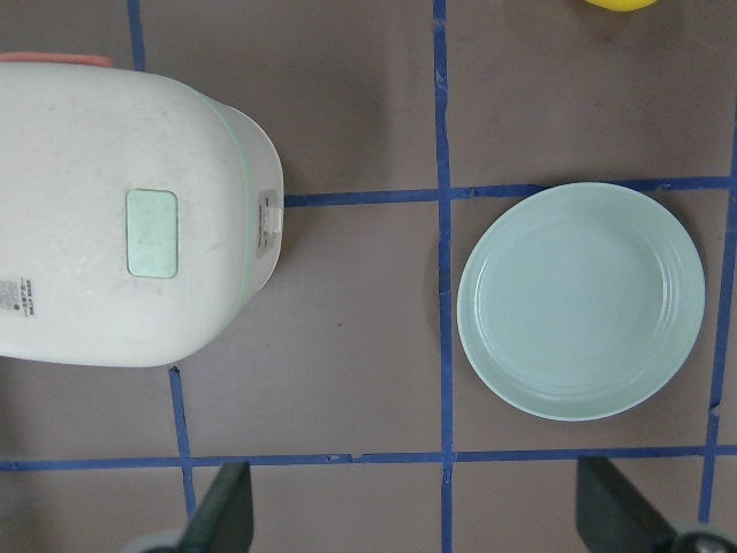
Q: Is the separation between the pale green plate located at 582,290 and the tool tip below 60 cm?
A: No
B: Yes
A: B: Yes
